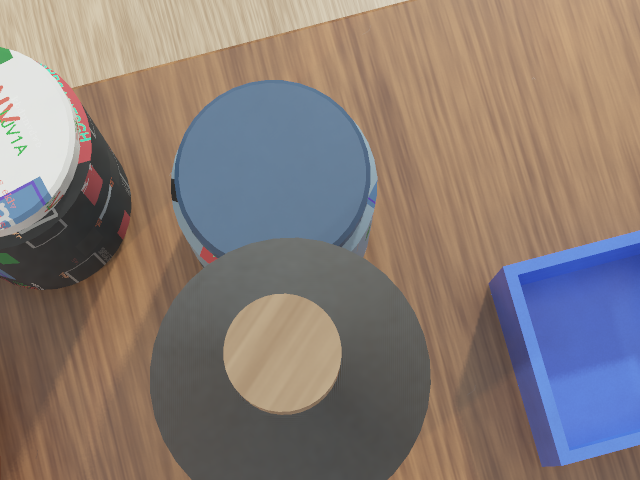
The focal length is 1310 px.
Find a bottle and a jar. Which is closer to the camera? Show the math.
Bottle: pixel (290, 367), depth ≈ 33.0 cm
Jar: pixel (273, 171), depth ≈ 54.0 cm
Compare the depths: 33.0 < 54.0
Answer: bottle
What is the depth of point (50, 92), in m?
0.52
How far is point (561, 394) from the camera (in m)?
0.64
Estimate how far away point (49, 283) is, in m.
0.62
